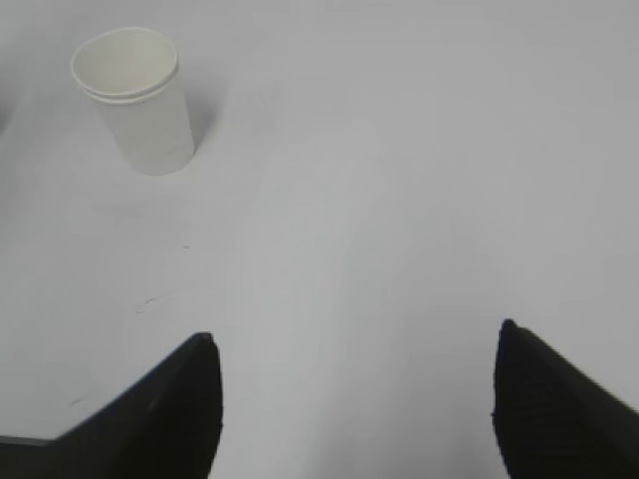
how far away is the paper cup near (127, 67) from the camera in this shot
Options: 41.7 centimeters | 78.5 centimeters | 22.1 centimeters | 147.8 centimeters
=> 41.7 centimeters
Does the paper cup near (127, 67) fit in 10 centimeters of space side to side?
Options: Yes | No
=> Yes
